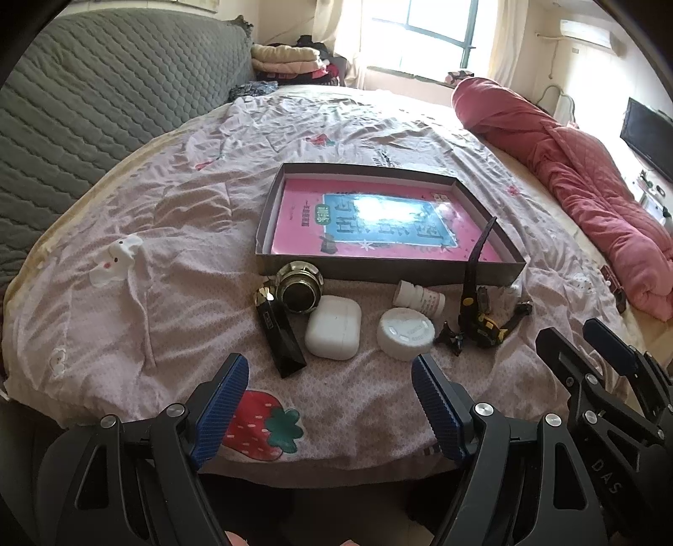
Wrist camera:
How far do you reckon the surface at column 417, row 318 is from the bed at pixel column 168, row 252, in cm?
26.7 centimeters
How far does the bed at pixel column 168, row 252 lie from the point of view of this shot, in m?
0.246 meters
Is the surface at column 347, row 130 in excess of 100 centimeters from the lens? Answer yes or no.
no
